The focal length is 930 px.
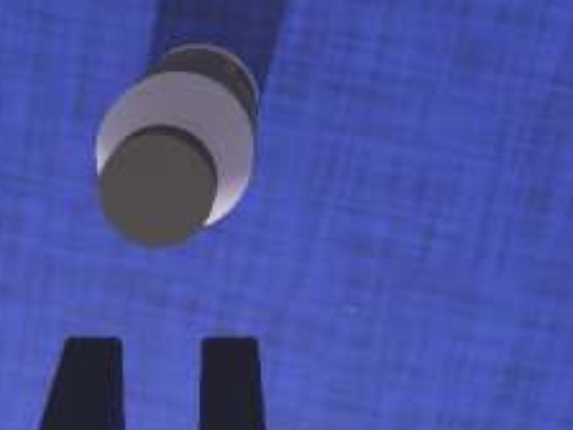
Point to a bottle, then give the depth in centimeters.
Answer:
(170, 157), 23.3 centimeters

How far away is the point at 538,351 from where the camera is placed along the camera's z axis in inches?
15.66

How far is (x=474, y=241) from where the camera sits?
38.4 cm

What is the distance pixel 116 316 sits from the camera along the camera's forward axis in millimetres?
392

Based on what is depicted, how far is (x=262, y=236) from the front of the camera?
383mm

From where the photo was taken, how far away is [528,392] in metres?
0.403

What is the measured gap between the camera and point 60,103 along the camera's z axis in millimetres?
366
